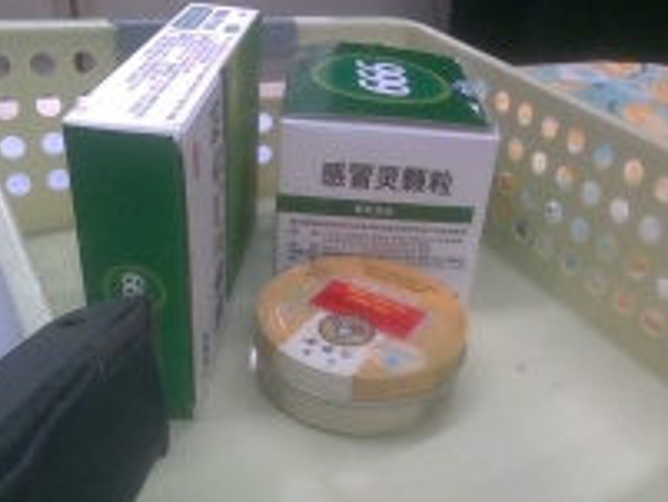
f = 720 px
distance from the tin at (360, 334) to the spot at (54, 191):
154 millimetres
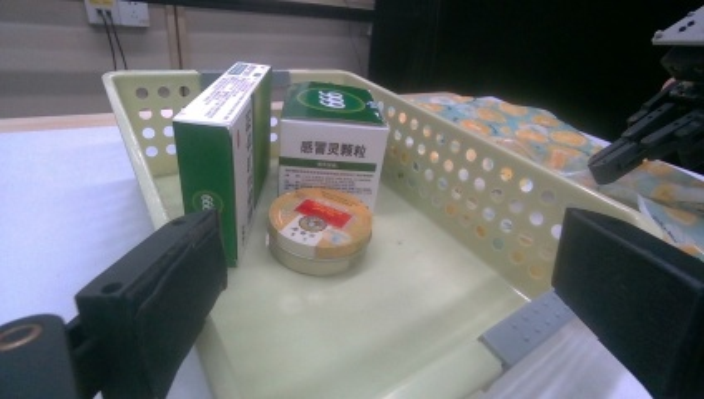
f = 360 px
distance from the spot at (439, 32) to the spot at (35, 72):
1361 millimetres
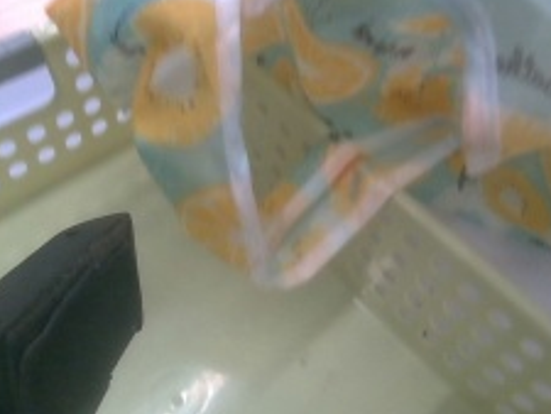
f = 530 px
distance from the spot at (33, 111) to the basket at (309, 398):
186 millimetres
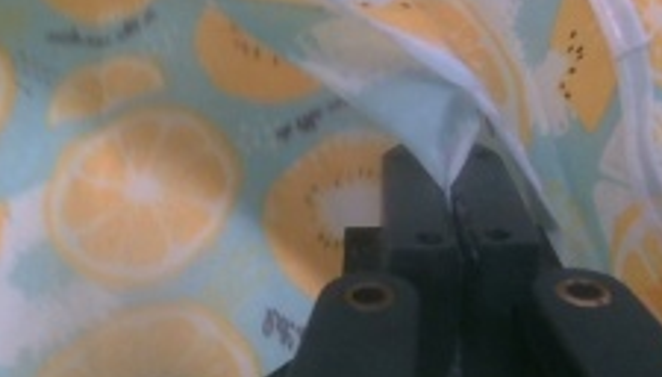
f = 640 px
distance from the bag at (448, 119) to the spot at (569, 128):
46 millimetres
